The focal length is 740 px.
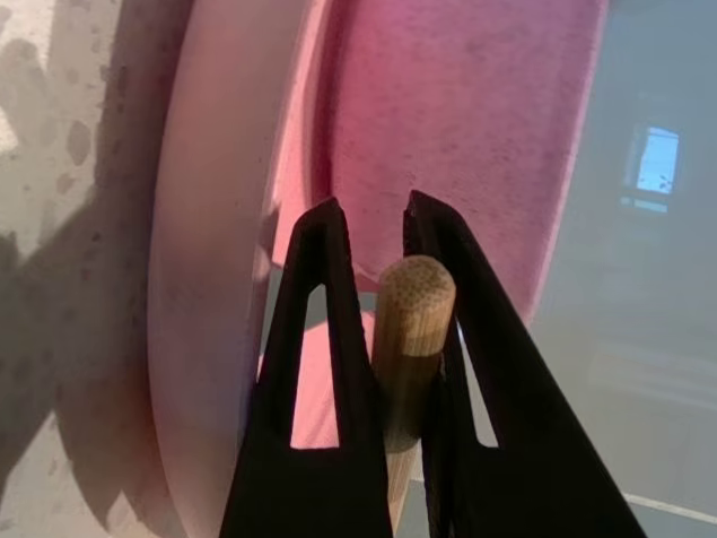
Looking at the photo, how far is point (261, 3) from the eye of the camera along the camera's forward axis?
0.284ft

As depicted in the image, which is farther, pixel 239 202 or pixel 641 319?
pixel 641 319

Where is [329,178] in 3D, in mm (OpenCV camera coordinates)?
(-7, -20, 159)

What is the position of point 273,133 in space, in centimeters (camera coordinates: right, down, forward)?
(-1.0, -1.6, 8.6)

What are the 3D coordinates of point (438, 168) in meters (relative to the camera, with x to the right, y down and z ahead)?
(0.015, -0.019, 0.145)

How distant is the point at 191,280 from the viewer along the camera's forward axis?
96mm

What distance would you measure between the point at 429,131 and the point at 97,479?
0.086 metres

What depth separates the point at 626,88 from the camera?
17.46 inches

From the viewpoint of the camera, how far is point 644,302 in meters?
0.414

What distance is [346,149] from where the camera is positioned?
15.1 cm

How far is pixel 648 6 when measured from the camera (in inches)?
17.85

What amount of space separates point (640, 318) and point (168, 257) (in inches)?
14.31

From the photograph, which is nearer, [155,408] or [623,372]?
[155,408]

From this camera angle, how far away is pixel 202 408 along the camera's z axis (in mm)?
100

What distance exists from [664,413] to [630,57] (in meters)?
0.207

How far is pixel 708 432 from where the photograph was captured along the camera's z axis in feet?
1.292

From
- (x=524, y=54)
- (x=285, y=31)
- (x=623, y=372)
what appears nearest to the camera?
(x=285, y=31)

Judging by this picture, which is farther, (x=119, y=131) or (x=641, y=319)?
(x=641, y=319)

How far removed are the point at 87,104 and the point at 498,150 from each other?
8.0cm

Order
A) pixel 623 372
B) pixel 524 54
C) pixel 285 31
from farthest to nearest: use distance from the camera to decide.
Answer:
pixel 623 372 → pixel 524 54 → pixel 285 31

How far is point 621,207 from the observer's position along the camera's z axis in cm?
42.8

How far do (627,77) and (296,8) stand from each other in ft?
1.329

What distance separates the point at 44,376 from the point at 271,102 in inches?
1.74
